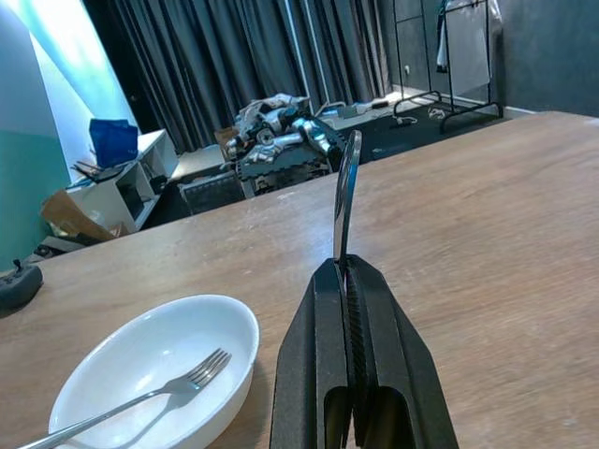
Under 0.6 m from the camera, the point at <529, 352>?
Yes
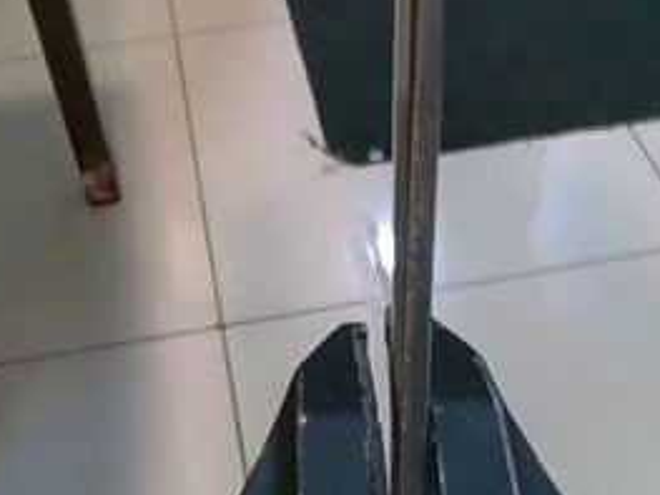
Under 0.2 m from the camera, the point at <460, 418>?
Yes
